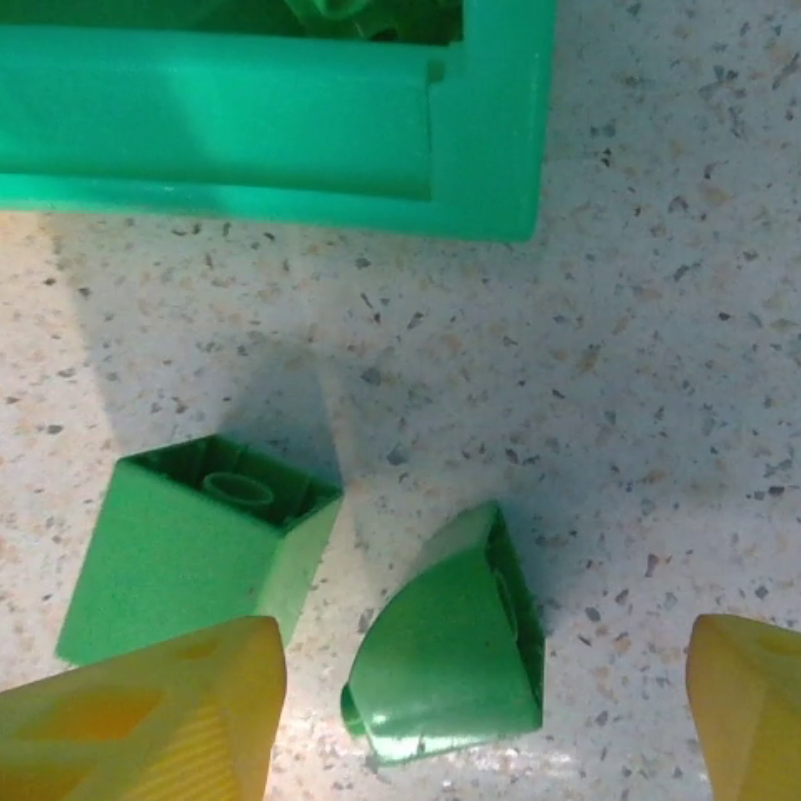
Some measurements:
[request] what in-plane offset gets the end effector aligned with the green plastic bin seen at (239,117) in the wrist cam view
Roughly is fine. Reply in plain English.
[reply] Correction is 35 mm left and 68 mm up.
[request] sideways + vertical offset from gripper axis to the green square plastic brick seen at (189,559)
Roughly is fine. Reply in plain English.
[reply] The move is 49 mm left and 2 mm up.
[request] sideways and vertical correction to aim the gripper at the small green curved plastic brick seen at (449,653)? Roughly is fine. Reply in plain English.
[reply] 5 mm left and 9 mm down to line up with the small green curved plastic brick seen at (449,653).
